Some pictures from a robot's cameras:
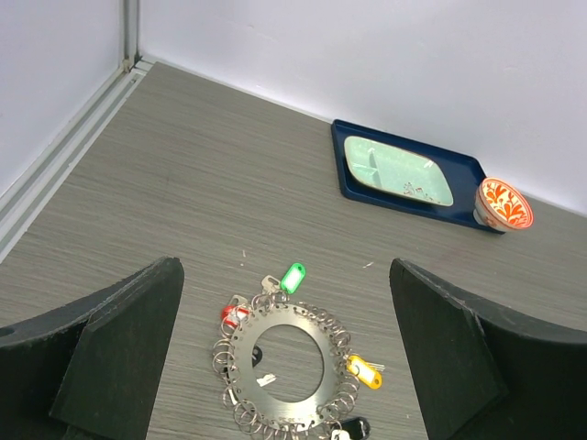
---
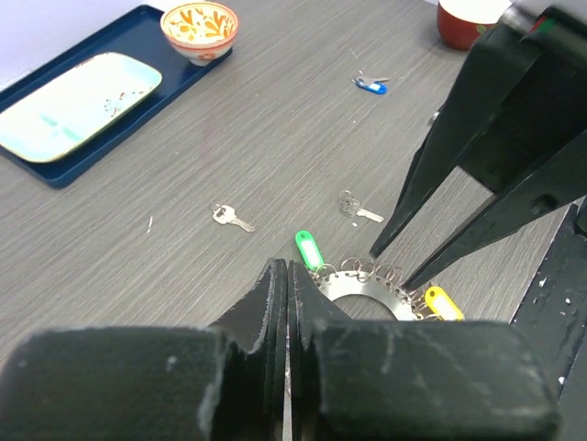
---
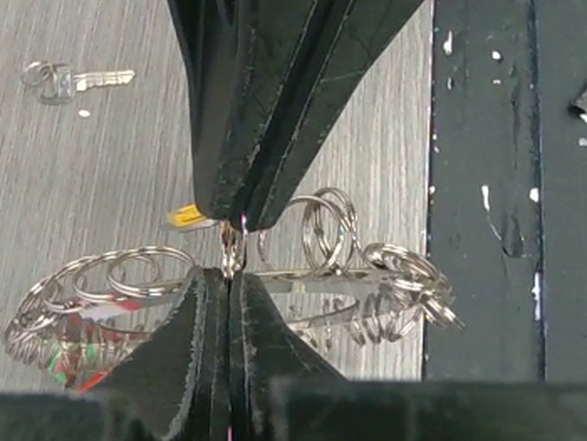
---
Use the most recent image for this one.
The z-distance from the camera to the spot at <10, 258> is 32.0 cm.
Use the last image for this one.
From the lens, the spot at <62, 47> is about 35.6 cm away.
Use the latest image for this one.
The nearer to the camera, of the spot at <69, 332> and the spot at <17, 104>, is the spot at <69, 332>.
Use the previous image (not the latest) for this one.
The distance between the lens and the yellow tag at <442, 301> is 35.9 cm.
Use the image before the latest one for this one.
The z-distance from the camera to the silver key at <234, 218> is 42.4 cm.
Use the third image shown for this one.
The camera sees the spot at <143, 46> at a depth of 36.2 cm.
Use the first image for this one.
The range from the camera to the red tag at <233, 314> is 41.1 cm.
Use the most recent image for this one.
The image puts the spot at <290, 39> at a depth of 9.8 cm.
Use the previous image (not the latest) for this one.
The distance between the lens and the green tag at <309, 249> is 39.2 cm.
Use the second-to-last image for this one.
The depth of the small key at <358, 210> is 43.2 cm.
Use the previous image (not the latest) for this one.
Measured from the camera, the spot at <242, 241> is 40.8 cm away.
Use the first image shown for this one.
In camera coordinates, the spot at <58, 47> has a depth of 47.5 cm.
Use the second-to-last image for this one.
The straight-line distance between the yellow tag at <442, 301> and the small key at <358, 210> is 13.9 cm.
